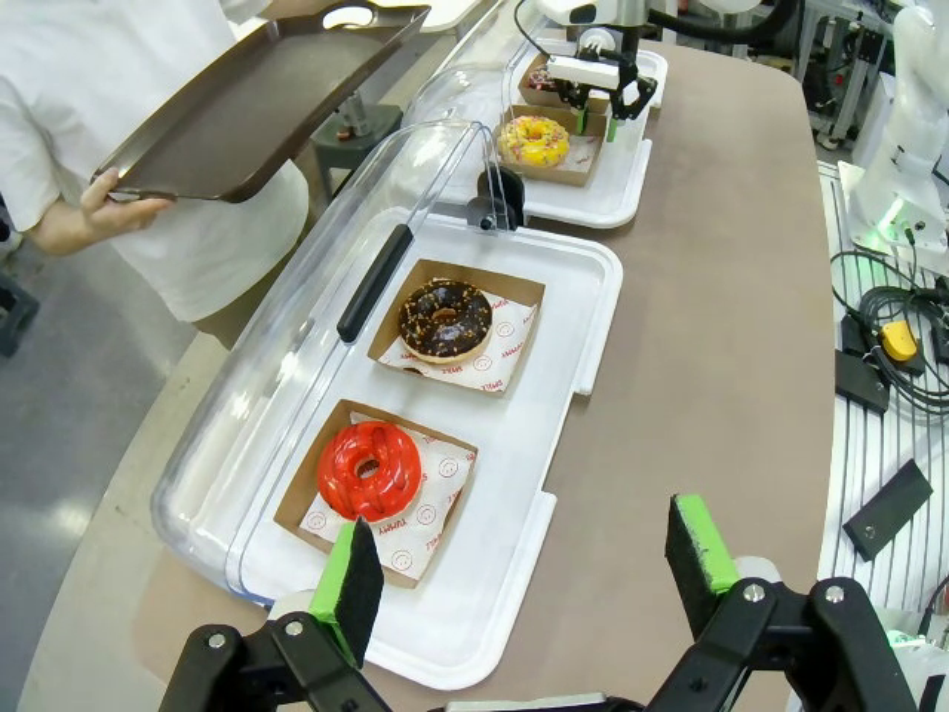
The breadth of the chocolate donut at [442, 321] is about 9.0 cm.
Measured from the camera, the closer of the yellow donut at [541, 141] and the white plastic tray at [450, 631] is the white plastic tray.
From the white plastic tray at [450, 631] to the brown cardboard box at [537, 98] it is 70.0 cm.
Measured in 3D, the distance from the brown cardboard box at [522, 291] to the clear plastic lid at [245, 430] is 32.8 cm.
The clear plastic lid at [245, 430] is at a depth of 30.6 cm.
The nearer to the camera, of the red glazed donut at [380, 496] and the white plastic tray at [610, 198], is the red glazed donut.
